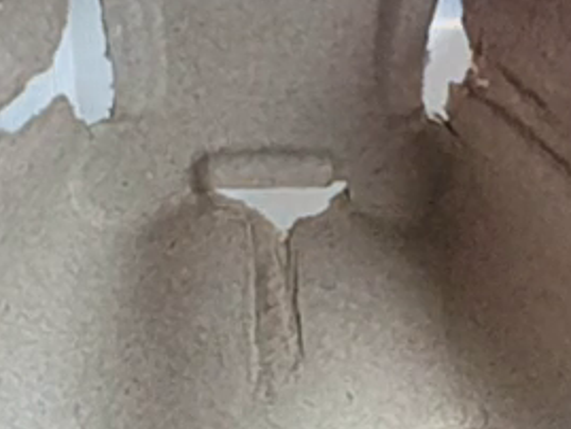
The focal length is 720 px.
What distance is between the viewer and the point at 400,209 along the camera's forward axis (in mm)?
103

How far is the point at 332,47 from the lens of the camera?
0.091 m

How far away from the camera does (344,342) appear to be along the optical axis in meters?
0.092

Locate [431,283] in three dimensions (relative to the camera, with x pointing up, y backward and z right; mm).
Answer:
(-10, -99, 20)

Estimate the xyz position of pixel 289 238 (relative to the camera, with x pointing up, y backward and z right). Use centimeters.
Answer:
(-0.3, -10.0, 0.1)

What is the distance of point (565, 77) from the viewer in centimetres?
7.4

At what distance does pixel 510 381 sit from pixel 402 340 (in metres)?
0.015

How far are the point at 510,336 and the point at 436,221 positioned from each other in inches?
0.84

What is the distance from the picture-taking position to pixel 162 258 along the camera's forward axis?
0.098m

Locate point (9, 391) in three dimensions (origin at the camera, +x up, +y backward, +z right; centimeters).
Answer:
(-2.2, -8.2, -3.4)

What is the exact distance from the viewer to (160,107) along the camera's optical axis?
0.093 metres

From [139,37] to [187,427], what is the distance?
0.160ft

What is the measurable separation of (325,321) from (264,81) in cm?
3.3

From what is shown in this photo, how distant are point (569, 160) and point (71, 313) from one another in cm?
6.4

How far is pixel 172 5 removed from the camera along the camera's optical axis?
85 mm

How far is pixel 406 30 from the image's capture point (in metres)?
0.088

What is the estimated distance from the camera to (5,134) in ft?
0.251
